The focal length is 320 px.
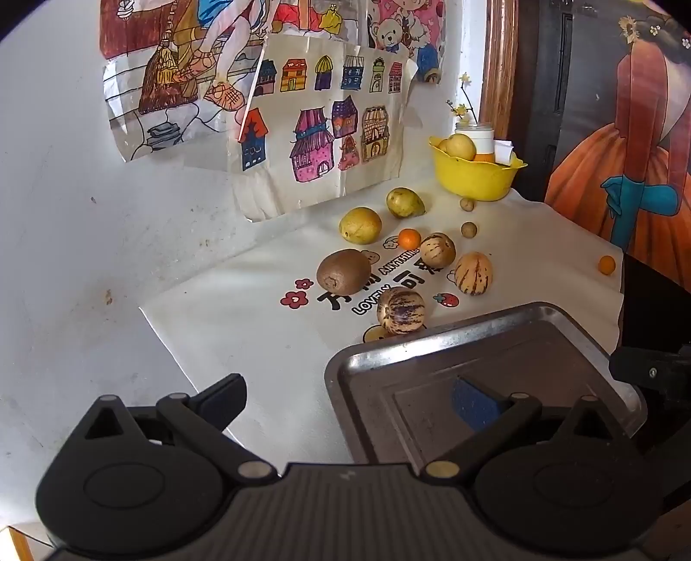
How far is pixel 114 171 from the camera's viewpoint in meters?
0.255

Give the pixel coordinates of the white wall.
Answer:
(64, 215)

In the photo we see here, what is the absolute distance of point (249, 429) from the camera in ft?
0.797

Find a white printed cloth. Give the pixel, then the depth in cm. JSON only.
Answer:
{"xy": [259, 328], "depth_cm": 33.2}

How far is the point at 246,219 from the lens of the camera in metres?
0.424

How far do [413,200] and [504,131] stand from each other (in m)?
0.364

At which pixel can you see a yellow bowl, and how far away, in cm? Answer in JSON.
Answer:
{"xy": [474, 174], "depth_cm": 55.2}

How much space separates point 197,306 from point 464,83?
2.429 ft

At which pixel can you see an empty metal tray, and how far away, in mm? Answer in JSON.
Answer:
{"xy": [496, 341], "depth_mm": 318}

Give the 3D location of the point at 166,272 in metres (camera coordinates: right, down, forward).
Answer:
(-0.236, -0.035, 0.366)

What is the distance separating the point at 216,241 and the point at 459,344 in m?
0.331

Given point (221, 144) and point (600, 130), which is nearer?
point (221, 144)

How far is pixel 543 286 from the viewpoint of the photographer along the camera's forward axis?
403 mm

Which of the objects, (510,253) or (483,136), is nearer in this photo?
(510,253)

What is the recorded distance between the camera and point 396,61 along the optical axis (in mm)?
450

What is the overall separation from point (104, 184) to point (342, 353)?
1.017 feet

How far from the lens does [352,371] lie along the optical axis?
285 millimetres

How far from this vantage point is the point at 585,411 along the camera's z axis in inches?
2.85

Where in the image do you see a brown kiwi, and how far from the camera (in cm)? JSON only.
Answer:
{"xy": [343, 270], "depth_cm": 34.9}

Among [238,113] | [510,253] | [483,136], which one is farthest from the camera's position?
[483,136]

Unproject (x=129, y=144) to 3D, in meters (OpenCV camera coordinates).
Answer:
(-0.231, -0.163, 0.250)

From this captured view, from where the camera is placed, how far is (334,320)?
0.346m
